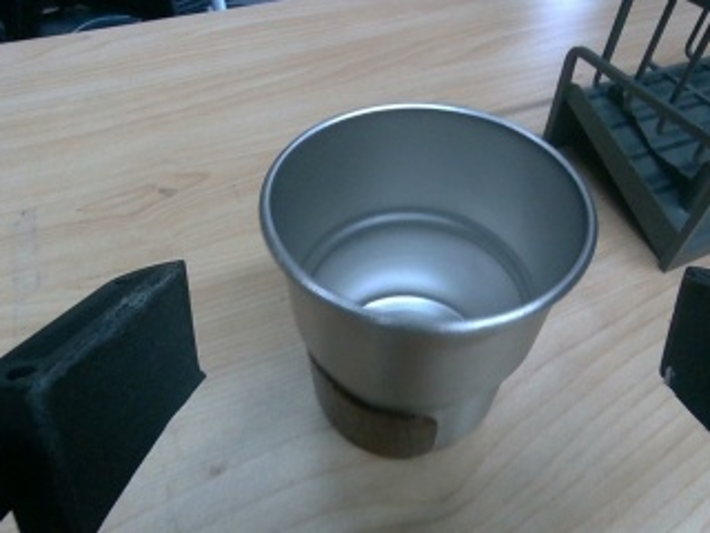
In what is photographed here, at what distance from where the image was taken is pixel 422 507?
146 millimetres

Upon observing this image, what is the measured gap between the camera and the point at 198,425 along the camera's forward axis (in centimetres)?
16.5

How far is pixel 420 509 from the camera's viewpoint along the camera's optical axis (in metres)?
0.146

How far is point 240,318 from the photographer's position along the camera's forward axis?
193 millimetres

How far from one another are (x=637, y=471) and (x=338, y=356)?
0.368ft

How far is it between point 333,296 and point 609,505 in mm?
119

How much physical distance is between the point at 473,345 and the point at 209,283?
0.139 m

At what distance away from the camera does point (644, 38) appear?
34.1 centimetres

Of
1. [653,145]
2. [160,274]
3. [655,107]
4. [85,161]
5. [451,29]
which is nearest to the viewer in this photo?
[160,274]

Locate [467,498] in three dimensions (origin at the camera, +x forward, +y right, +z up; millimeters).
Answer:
(147, 35, -72)

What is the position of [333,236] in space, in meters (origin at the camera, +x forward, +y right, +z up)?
(0.159, -0.007, 0.010)

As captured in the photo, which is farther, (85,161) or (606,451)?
(85,161)

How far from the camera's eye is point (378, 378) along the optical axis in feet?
0.366

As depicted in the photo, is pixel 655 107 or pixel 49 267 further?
pixel 49 267

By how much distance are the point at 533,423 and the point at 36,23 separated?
1993 mm

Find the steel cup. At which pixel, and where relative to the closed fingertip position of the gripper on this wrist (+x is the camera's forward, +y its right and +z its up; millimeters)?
(429, 267), offset (67, 12, 7)

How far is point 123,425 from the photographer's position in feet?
0.225

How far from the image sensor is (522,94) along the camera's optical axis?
0.296 meters
